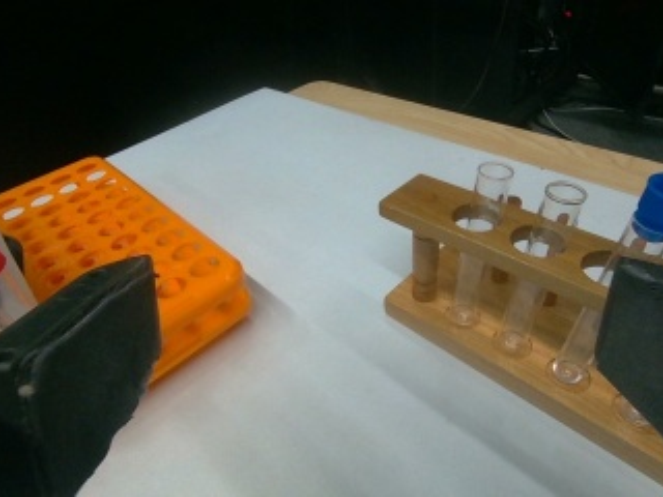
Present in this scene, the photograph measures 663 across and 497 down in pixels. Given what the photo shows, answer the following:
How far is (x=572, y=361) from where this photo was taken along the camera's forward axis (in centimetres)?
21.0

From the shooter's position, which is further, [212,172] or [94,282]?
[212,172]

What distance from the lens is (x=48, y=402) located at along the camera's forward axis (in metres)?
0.059

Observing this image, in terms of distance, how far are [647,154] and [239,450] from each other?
1761 millimetres

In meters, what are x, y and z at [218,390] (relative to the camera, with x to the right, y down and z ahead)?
(-0.064, 0.081, 0.255)

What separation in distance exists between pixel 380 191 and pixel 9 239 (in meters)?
0.268

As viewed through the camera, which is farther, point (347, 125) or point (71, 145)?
point (71, 145)

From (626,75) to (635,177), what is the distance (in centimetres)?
143.4

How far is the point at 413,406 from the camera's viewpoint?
0.232m

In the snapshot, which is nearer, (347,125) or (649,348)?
(649,348)

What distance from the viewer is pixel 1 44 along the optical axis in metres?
0.847

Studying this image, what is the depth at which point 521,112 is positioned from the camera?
5.521 ft

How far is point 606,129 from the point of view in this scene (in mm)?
1680

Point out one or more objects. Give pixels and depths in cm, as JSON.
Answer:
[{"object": "wooden rack", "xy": [471, 301], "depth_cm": 23.9}]

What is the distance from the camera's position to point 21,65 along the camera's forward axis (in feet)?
2.905

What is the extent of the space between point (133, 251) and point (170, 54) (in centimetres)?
104.0

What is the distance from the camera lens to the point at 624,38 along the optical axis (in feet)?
5.031

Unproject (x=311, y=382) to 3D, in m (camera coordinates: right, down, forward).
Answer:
(-0.011, 0.075, 0.251)
